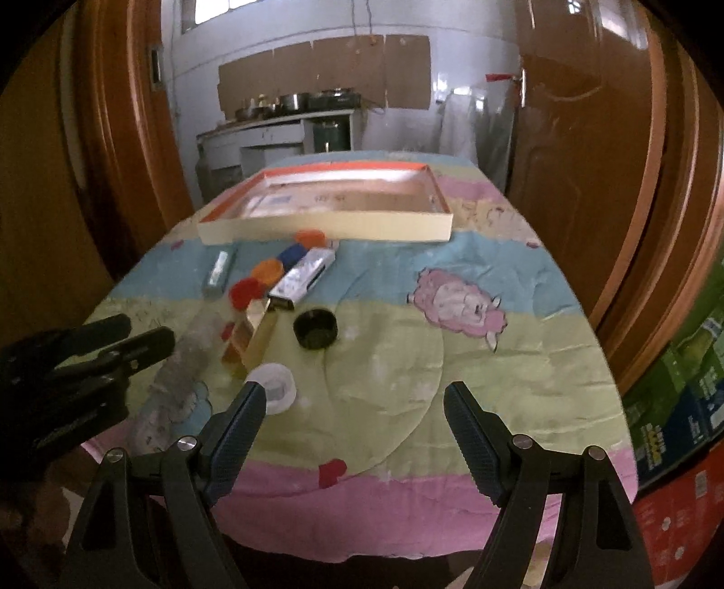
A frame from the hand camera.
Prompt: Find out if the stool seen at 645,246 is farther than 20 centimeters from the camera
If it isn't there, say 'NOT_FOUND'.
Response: NOT_FOUND

Prompt: Point to the pastel cartoon cloth, then give the depth in cm. If it isn't there, say 'NOT_FOUND'.
Response: 452,362, 17 centimeters

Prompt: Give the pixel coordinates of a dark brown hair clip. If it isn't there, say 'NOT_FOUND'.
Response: NOT_FOUND

Prompt: distance pixel 167,214 and pixel 271,248
A rough figure will do.
Response: Approx. 25 centimeters

Prompt: Given 20 centimeters, is pixel 326,384 nearer the camera than that?
Response: Yes

